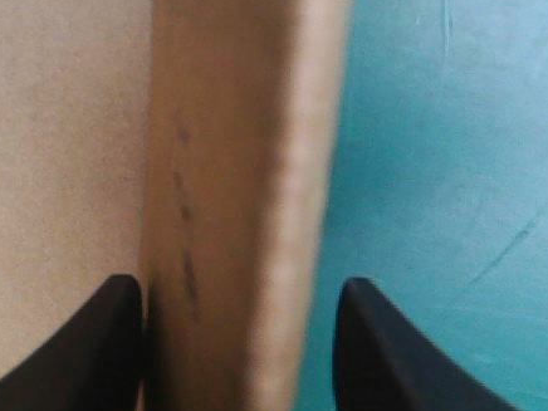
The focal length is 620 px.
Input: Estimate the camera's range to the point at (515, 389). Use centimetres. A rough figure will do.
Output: 17
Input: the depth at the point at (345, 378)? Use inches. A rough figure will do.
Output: 5
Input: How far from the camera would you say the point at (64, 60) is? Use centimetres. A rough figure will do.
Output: 14
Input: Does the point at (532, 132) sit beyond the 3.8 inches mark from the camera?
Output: Yep
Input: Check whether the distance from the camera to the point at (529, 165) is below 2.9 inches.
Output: Nope
